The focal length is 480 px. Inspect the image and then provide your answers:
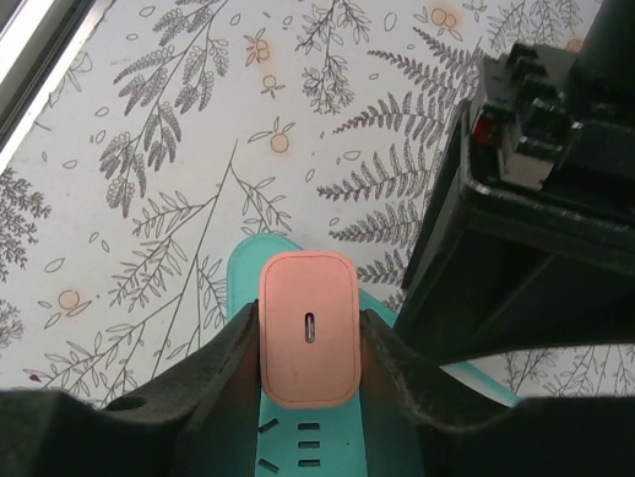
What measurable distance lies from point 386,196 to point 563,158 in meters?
0.12

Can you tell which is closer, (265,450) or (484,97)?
(484,97)

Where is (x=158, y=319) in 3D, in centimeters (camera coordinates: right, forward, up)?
(-6.4, 19.2, -3.3)

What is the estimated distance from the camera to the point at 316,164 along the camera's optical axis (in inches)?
8.54

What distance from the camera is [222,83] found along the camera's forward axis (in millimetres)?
211

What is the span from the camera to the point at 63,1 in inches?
7.83

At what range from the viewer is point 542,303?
0.447ft

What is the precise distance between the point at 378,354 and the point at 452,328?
0.06 metres

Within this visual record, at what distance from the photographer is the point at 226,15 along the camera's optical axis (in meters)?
0.21

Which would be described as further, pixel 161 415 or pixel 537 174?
pixel 537 174

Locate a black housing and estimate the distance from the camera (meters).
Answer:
[560,222], 0.107 meters

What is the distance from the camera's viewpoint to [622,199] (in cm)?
11.2

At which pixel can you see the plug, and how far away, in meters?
[311, 328], 0.131 meters

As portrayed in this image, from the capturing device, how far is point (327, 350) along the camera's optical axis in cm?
12.9

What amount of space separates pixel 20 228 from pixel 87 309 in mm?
40

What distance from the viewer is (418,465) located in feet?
0.20

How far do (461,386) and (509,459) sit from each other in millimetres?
46

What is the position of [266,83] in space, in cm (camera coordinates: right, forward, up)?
(-2.2, 21.6, 6.8)
